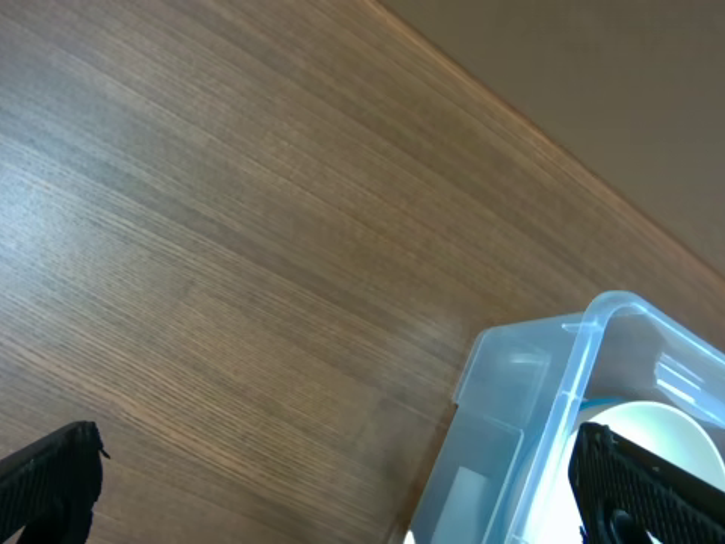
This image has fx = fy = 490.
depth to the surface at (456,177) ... 16.6 inches
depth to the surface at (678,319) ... 19.2 inches
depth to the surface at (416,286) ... 15.6 inches
